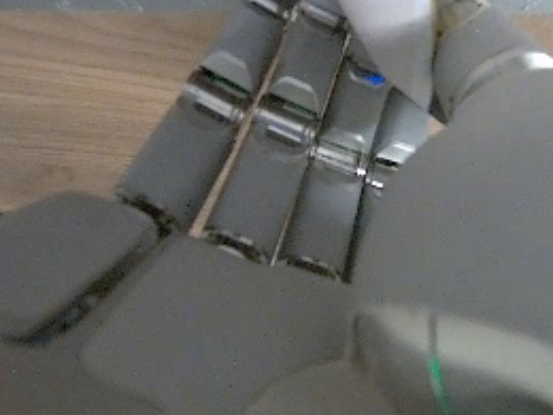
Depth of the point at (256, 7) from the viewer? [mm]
About 119 mm from the camera.
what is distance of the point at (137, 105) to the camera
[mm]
I'd say 381 mm.
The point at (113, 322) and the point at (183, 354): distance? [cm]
The distance is about 1.0 cm.
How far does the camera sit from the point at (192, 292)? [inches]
Depth: 2.9 in.
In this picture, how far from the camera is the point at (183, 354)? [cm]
6.5 cm or so.
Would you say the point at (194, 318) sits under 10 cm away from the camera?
Yes
